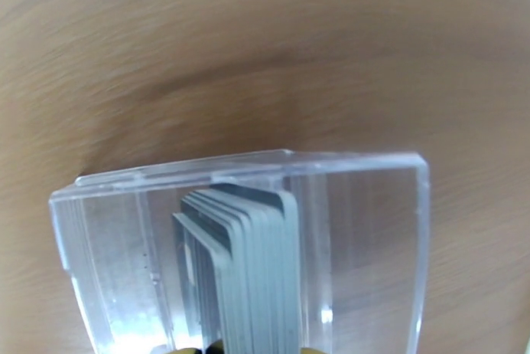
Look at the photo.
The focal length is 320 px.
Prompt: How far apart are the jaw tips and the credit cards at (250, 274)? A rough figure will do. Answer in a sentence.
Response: From the end effector fingertips to the credit cards at (250, 274) it is 4 cm.

